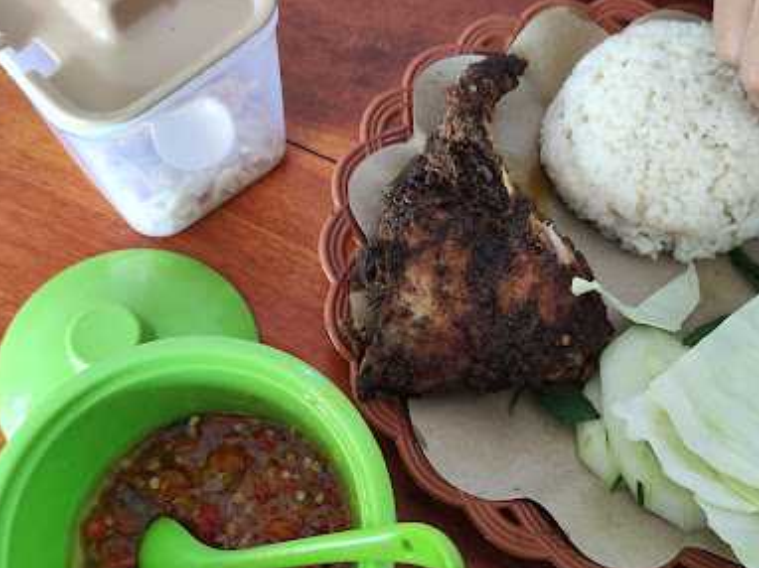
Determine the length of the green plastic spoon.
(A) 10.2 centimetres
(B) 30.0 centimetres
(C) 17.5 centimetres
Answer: A
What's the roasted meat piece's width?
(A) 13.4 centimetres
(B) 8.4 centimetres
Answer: B
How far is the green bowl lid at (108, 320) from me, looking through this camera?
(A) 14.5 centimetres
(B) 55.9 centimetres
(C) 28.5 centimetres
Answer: B
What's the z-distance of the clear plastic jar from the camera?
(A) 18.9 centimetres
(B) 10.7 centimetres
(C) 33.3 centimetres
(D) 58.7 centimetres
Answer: D
